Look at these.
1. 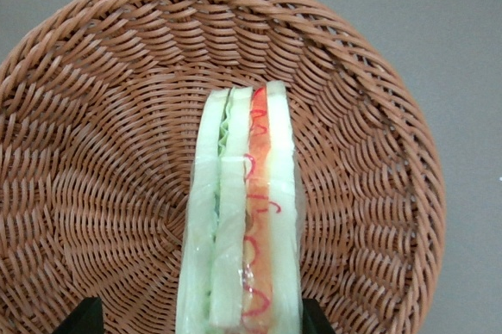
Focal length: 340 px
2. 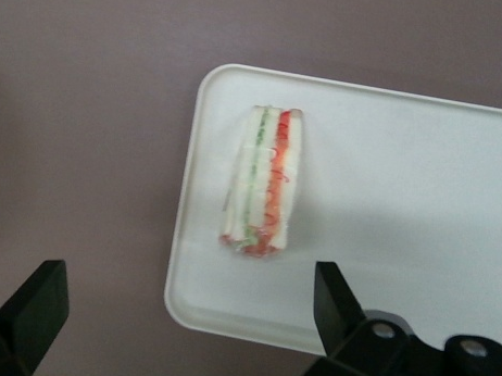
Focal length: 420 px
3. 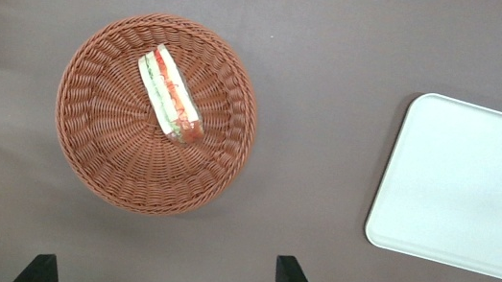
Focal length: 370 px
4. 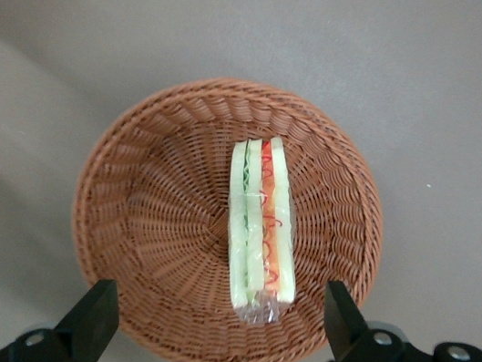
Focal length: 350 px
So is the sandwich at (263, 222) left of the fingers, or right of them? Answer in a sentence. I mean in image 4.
Measured against the claw, the sandwich at (263, 222) lies right.
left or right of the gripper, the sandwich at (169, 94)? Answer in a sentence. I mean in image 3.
Compared with the jaws, the sandwich at (169, 94) is off to the left.
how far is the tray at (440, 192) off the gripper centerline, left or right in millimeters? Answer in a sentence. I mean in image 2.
The lateral move that lines the hand up with the tray at (440, 192) is 220 mm to the right.
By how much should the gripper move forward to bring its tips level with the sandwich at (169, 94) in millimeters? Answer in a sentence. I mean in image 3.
Moving straight along its axis, the tool tip reaches the level of the sandwich at (169, 94) after 340 mm.
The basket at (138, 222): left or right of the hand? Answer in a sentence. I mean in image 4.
To bring the tool in line with the basket at (138, 222), nudge it left.
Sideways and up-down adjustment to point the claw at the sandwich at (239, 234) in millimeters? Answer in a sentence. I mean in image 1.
Getting the TCP in line with the sandwich at (239, 234) takes 17 mm to the right and 40 mm up.
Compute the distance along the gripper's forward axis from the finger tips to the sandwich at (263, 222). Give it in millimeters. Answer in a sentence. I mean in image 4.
Depth-wise, along the approach, the sandwich at (263, 222) lies in front of the fingers by 118 mm.
